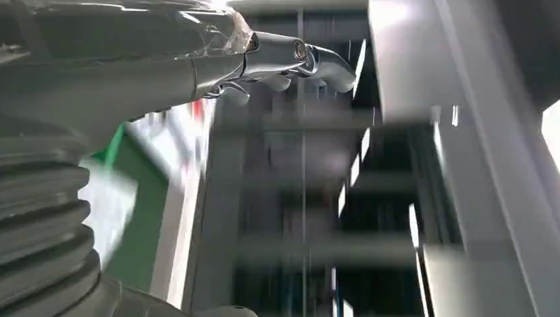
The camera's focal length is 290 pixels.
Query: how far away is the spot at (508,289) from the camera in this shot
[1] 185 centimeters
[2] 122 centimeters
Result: [1] 185 centimeters
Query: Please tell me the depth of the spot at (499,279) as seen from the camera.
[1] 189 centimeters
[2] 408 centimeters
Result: [1] 189 centimeters
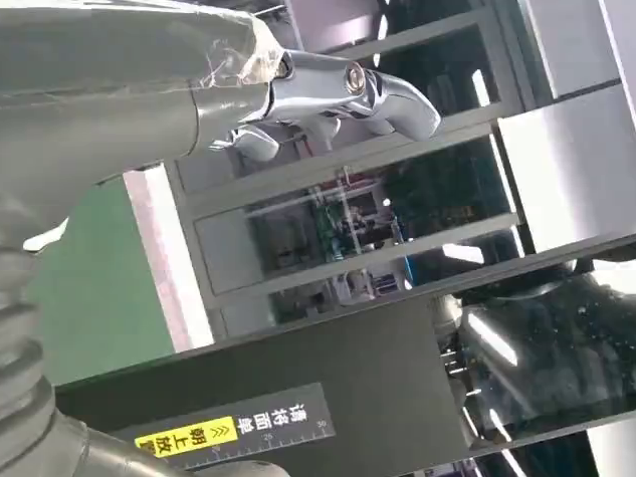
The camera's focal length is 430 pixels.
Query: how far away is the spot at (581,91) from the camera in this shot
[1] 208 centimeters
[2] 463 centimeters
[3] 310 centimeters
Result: [1] 208 centimeters
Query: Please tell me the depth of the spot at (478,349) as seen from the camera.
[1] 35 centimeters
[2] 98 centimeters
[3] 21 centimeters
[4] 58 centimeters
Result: [1] 35 centimeters
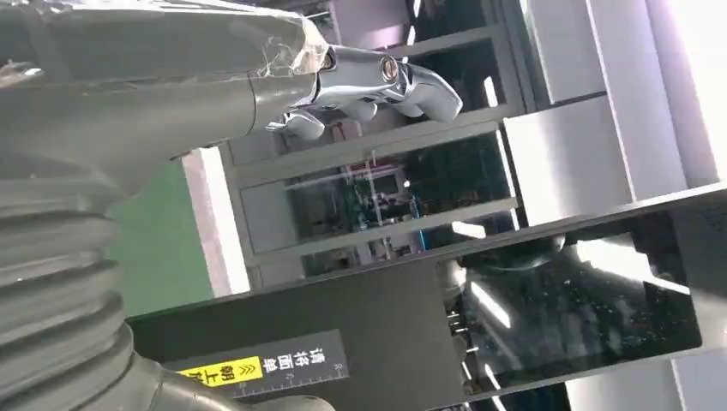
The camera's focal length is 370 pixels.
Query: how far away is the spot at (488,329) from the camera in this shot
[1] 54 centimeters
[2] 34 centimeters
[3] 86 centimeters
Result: [2] 34 centimeters
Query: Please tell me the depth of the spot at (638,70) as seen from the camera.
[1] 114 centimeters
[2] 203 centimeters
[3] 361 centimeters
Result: [2] 203 centimeters
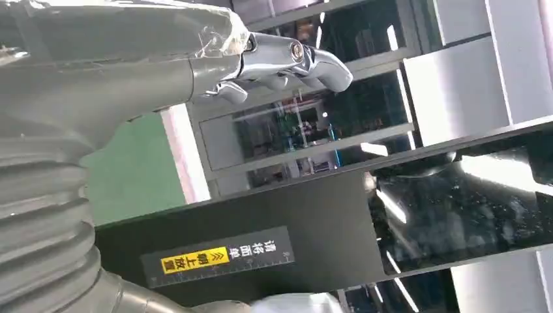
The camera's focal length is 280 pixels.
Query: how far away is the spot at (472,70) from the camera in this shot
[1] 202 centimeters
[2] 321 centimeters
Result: [1] 202 centimeters
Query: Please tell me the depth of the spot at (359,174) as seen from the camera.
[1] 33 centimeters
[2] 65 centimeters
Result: [1] 33 centimeters
